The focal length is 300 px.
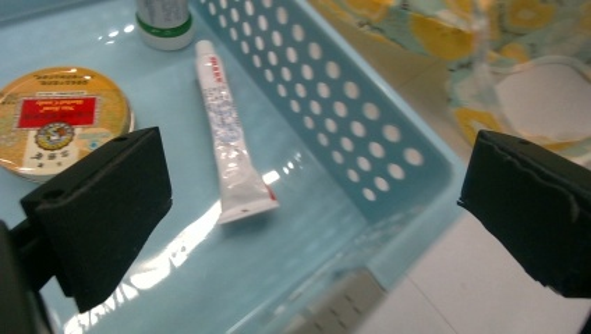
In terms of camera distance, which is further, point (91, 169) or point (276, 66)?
point (276, 66)

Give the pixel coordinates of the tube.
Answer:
(226,132)

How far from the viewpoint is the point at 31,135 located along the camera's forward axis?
0.516ft

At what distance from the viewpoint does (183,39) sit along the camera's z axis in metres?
0.22

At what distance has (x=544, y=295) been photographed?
0.20m

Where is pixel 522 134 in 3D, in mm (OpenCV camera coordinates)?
(194, -28, 257)

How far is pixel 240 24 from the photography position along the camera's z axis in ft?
0.67

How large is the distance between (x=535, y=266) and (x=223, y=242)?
5.73 inches

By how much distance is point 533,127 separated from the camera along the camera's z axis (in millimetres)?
263

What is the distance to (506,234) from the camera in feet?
0.24

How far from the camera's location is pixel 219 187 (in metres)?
0.17

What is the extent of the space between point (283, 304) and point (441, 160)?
4.28 inches

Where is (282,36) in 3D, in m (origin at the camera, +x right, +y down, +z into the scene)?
(-0.008, -0.076, 0.176)

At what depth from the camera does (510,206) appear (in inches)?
2.78

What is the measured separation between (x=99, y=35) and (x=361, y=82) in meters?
0.20

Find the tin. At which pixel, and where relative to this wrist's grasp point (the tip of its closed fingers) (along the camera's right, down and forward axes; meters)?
(59, 118), offset (-0.134, -0.022, 0.056)

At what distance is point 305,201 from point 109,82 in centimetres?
13.8

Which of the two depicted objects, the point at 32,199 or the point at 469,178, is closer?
the point at 32,199

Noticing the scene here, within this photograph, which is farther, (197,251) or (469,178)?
(197,251)
